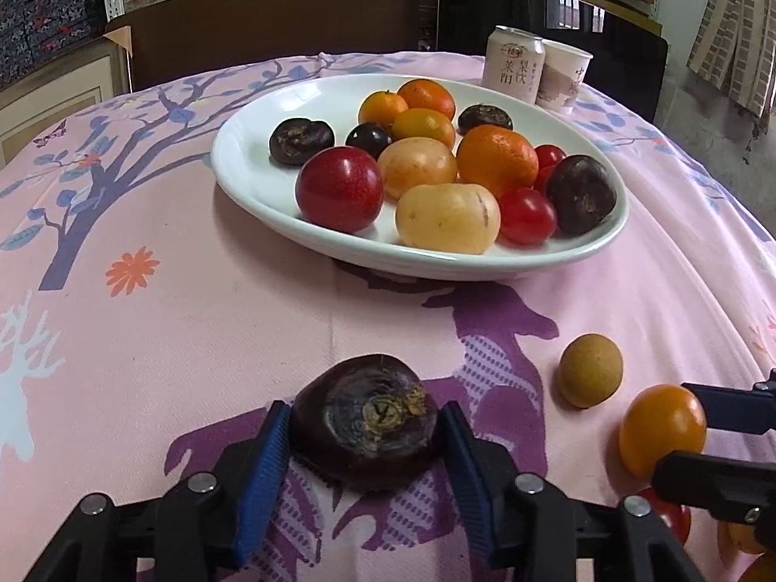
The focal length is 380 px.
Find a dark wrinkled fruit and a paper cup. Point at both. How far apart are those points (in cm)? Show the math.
Dark wrinkled fruit: at (364, 419), depth ~ 10.7 cm
Paper cup: at (566, 64), depth ~ 30.6 cm
Offset in the image plane ~ 38.4 cm
Depth offset = 30.6 - 10.7 = 19.9 cm
Straight-line distance = sqrt(offset in the image plane**2 + depth offset**2) = sqrt(38.4**2 + 19.9**2) = 43.3 cm
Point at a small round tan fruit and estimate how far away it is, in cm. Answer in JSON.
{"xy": [590, 369], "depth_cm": 11.9}
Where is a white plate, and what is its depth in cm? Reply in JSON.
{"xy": [330, 106], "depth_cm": 26.5}
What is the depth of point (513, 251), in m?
0.17
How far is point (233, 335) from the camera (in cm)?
14.8
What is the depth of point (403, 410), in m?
0.11
